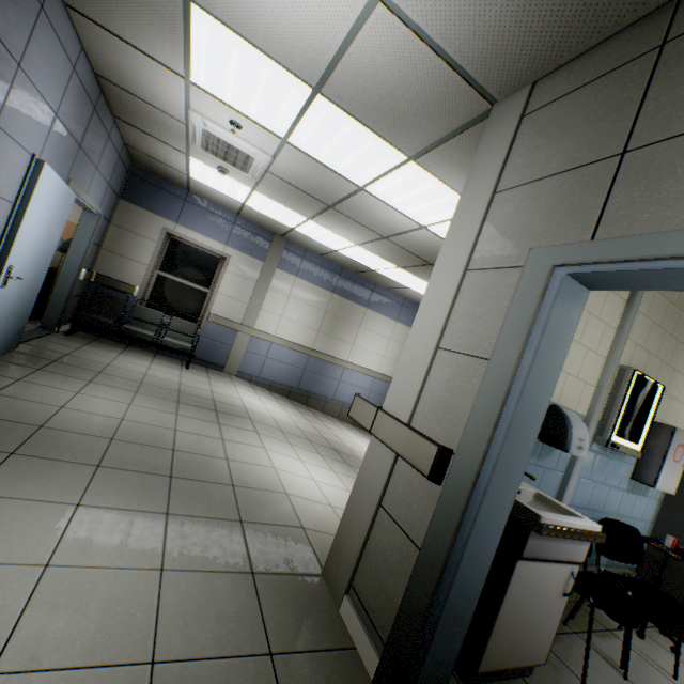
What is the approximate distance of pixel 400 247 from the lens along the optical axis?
5586mm

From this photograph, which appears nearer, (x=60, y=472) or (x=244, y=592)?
(x=244, y=592)

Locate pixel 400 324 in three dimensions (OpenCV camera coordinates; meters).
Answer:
(1.59, -0.48, 9.31)

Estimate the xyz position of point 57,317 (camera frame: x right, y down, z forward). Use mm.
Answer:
(-4652, -393, 5586)

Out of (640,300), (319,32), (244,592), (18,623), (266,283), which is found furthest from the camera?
(266,283)

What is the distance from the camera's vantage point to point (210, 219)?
7.08 meters

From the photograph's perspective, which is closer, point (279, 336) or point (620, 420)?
point (620, 420)

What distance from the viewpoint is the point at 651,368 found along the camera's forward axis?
3125mm

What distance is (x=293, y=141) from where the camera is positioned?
11.9ft

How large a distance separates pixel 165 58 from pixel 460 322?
3472 millimetres

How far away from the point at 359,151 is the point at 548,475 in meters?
3.34

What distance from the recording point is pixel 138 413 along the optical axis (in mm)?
3691

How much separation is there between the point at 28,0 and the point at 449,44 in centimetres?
302

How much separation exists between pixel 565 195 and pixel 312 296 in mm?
6844

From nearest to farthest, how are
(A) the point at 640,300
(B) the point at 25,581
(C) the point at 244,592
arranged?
1. (B) the point at 25,581
2. (C) the point at 244,592
3. (A) the point at 640,300

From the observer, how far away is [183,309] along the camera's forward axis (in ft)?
23.7

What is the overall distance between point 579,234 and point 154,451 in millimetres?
3391

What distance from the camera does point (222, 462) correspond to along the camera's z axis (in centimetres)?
328

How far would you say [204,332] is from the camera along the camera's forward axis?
734cm

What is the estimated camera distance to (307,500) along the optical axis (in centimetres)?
320

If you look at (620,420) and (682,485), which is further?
(682,485)

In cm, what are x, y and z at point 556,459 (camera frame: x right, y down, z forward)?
(171, 94, 273)

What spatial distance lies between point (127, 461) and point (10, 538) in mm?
1040
